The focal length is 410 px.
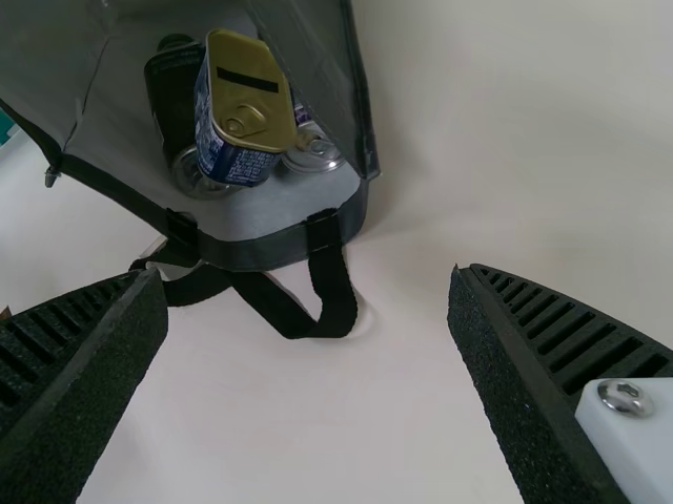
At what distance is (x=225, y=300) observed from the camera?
303 mm

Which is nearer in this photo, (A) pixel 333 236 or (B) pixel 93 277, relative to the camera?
(A) pixel 333 236

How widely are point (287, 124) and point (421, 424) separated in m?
0.206

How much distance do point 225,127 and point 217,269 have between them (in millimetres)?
109

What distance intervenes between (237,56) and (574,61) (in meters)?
0.241

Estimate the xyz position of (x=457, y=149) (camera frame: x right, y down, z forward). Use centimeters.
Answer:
(8.6, -7.3, 29.5)

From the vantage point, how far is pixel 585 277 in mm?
234

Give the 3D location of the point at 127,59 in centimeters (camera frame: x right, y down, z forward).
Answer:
(-20.8, -19.2, 40.7)

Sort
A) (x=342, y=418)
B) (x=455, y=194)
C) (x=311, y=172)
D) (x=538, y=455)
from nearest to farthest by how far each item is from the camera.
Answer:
(x=538, y=455) → (x=342, y=418) → (x=455, y=194) → (x=311, y=172)

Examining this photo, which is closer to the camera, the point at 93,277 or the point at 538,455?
the point at 538,455

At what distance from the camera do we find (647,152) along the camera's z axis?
25.2cm

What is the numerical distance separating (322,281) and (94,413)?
209 millimetres

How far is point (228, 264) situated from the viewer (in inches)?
11.89

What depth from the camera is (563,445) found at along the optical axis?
2.33 inches

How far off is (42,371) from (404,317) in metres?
0.208

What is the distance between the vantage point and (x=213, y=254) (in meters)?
0.300

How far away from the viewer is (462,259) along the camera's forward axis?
0.261 m

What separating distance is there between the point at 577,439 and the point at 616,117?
0.280 m

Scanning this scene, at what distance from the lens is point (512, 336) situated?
0.271ft

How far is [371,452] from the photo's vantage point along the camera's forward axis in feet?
0.758

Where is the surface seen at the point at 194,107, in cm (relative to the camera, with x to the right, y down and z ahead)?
(-11.0, -11.0, 31.5)

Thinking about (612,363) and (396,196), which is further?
(396,196)

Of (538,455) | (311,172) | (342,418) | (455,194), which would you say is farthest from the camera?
(311,172)
